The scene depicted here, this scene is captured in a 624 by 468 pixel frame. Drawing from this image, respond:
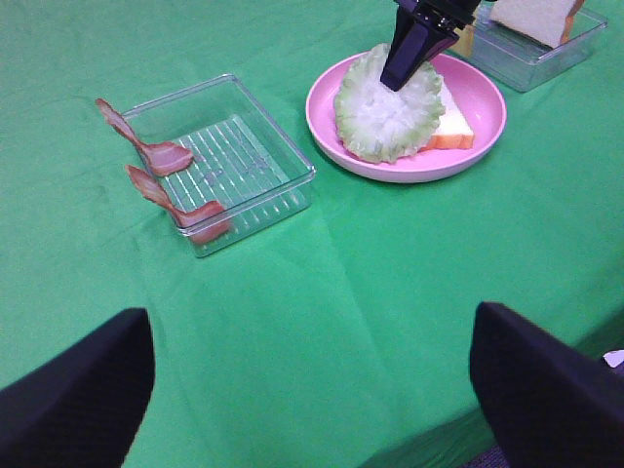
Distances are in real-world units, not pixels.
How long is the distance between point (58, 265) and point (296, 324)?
0.746ft

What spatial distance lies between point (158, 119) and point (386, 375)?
35.5 cm

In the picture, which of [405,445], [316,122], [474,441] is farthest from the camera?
[316,122]

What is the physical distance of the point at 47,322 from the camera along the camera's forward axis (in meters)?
0.404

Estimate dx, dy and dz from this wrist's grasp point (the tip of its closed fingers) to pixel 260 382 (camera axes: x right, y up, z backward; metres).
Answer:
(-0.037, -0.095, -0.239)

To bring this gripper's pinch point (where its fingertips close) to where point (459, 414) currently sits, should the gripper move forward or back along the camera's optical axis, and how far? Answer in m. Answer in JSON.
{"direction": "forward", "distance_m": 0.226}

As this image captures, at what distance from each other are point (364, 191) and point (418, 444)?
0.230 m

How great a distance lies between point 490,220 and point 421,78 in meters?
0.159

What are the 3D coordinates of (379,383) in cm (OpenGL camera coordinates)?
(5.1, -12.6, -35.6)

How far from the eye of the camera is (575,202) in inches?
17.93

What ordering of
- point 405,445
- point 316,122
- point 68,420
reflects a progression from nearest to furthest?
1. point 68,420
2. point 405,445
3. point 316,122

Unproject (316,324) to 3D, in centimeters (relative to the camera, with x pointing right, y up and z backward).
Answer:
(0.5, -9.0, -38.8)

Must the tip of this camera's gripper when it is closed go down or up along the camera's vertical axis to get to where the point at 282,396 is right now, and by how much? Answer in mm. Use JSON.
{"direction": "down", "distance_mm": 103}

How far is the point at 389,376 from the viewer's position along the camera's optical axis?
0.358 meters

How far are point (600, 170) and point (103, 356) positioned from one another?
20.05 inches

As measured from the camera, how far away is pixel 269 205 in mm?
436

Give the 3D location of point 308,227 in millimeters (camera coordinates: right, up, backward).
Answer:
(-2, -14, -453)

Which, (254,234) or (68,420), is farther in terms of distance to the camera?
(254,234)

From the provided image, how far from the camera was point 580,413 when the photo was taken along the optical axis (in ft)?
0.255

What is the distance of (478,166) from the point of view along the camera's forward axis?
0.492 m

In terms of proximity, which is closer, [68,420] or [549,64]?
[68,420]

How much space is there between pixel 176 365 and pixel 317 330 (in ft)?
0.366

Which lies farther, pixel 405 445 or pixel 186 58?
pixel 186 58

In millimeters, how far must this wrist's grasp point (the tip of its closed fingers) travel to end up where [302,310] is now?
280

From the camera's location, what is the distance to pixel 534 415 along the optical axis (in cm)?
9.2

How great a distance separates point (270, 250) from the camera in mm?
438

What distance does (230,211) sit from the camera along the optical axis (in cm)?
40.6
